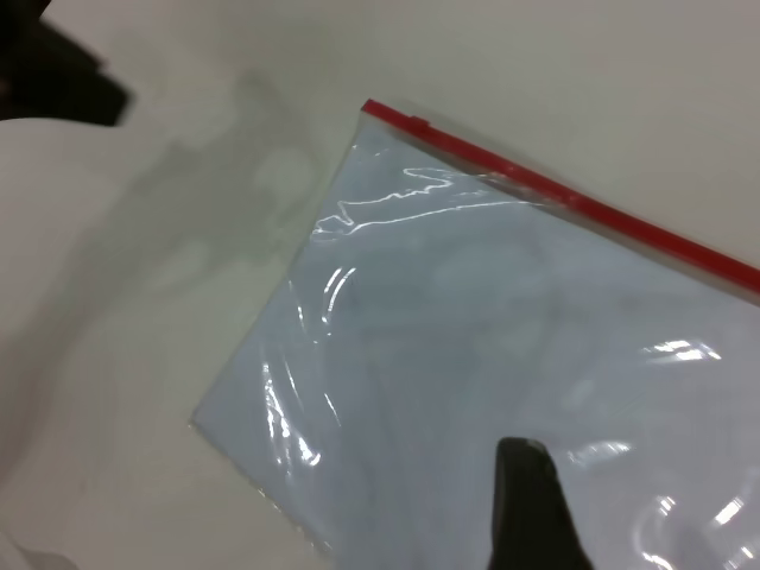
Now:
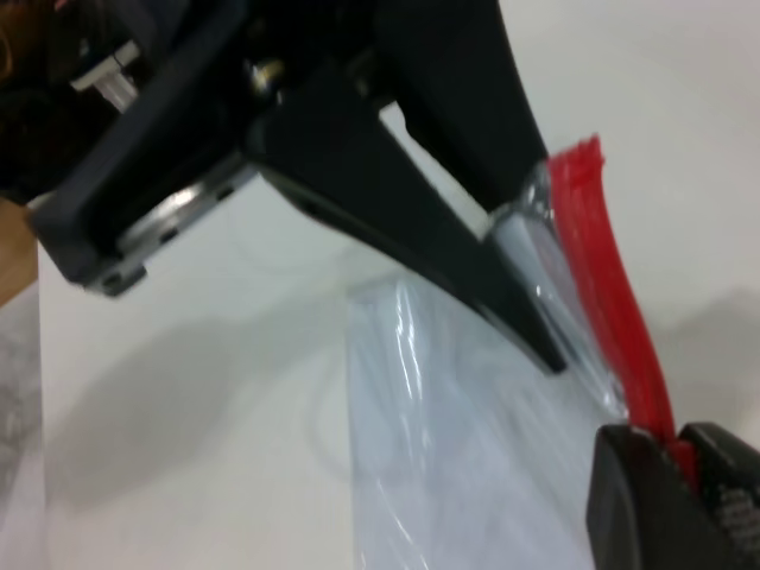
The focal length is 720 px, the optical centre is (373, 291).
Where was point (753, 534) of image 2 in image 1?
on the gripper
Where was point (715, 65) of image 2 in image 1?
out of view
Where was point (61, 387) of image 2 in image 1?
out of view
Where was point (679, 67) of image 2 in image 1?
out of view
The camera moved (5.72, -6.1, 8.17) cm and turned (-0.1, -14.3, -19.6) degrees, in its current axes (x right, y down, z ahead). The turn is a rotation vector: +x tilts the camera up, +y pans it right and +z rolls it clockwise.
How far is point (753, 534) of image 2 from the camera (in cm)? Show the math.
Match in image 1: it moves with the camera, so can't triangulate
Estimated depth ≈ 9.3 cm
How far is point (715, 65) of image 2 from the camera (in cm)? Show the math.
Match in image 1: out of view, so can't triangulate
Estimated depth ≈ 34.4 cm
